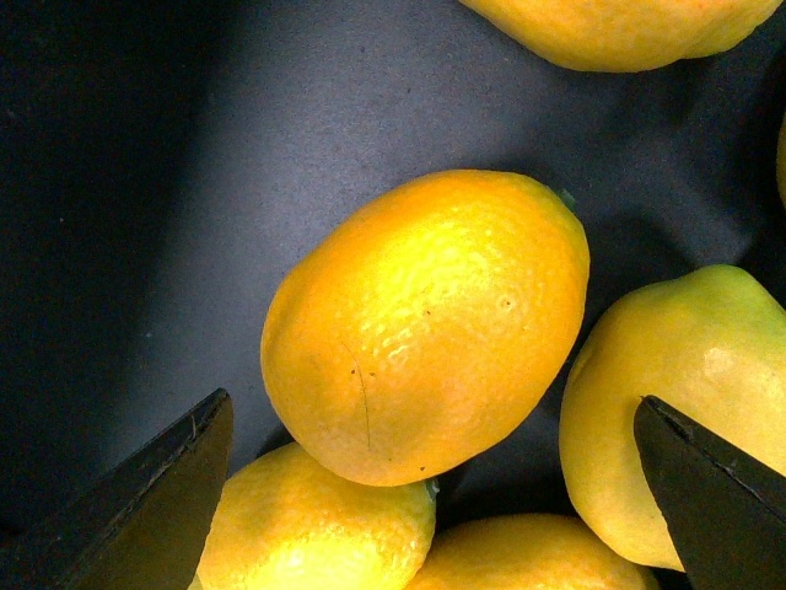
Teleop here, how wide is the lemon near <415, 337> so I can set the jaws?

about 8.0 cm

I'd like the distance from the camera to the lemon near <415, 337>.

about 9.5 cm

